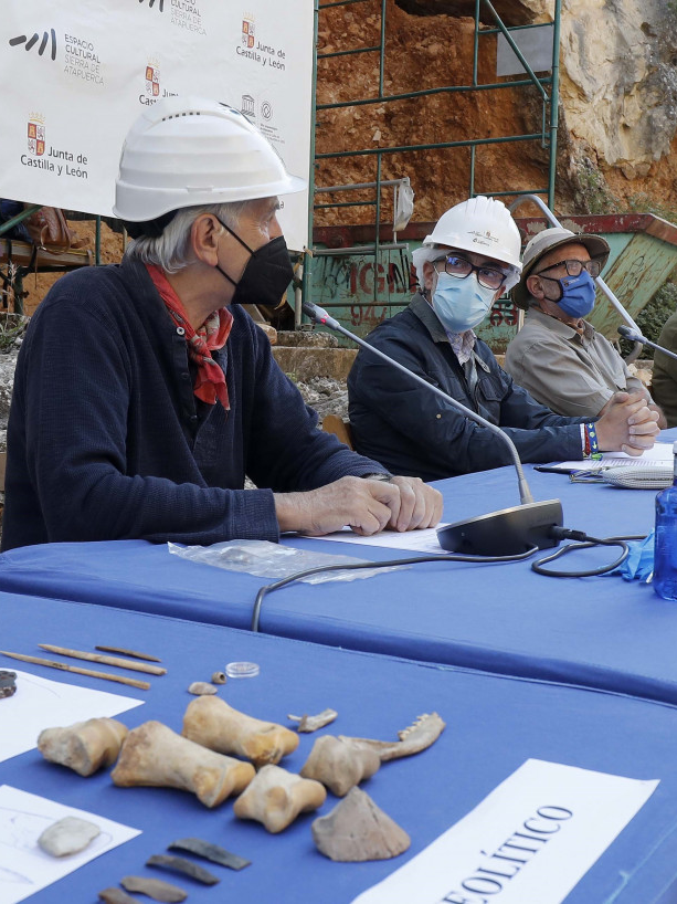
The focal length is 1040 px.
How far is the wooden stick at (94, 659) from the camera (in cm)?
109.3
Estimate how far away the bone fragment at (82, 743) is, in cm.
82.3
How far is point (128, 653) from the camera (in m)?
1.129
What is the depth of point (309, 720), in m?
0.914
